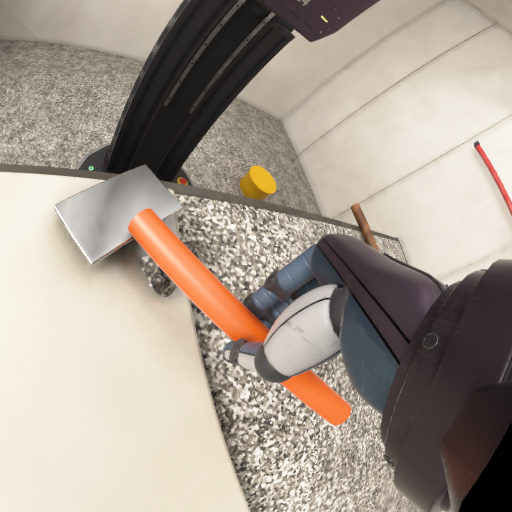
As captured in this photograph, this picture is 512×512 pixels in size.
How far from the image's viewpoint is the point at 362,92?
5.863 feet

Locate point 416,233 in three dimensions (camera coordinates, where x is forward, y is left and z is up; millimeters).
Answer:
(1547, -1192, 167)

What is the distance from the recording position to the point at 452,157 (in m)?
1.288

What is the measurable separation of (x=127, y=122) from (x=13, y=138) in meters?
0.806

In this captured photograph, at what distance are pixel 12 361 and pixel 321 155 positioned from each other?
2455 mm

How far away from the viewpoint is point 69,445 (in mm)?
78

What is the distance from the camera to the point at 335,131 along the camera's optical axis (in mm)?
2041

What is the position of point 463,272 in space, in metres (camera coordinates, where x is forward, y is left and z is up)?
(1.271, -1.440, -0.115)

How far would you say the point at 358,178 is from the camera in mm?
1899

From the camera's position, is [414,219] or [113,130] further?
[414,219]

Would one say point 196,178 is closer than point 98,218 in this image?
No

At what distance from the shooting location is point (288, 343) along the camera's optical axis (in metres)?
0.080

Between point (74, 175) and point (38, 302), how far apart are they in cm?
11.2

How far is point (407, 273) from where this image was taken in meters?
0.062

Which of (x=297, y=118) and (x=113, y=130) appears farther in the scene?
(x=297, y=118)

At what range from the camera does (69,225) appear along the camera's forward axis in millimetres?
115

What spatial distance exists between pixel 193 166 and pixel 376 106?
1.679 meters

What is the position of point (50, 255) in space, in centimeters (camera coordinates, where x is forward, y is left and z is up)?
(11.3, 12.6, 0.0)

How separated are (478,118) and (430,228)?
0.986m

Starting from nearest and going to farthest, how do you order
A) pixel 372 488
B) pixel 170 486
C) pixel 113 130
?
pixel 170 486
pixel 372 488
pixel 113 130

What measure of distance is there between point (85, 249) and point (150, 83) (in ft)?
1.889

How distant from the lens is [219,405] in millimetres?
168

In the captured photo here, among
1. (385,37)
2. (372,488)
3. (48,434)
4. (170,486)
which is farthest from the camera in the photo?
(385,37)
